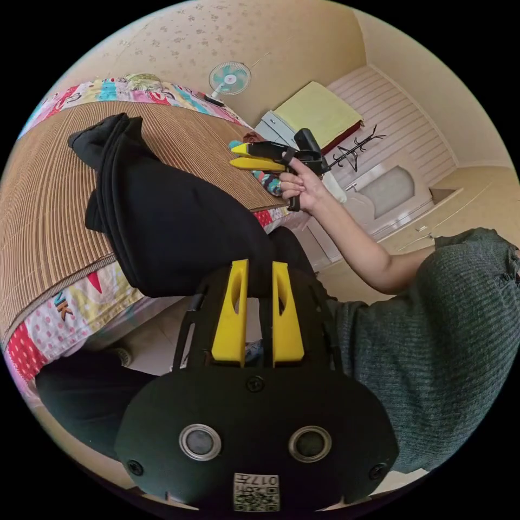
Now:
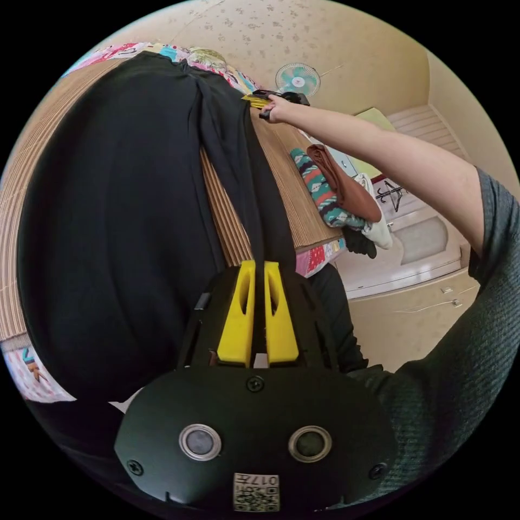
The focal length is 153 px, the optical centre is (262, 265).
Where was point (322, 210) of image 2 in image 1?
[264, 184]
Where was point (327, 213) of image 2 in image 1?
[268, 185]
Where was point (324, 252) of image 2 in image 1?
[270, 215]
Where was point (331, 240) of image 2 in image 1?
[278, 206]
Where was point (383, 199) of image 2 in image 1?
[340, 163]
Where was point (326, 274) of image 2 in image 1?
[279, 234]
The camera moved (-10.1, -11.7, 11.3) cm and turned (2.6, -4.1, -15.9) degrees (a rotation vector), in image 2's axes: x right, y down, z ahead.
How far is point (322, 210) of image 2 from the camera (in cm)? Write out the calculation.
In image 1: (264, 184)
Lens distortion: too large to triangulate
Estimated depth ≈ 65.6 cm
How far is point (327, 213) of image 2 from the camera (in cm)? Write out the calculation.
In image 1: (268, 185)
Lens distortion: too large to triangulate
Estimated depth ≈ 64.0 cm
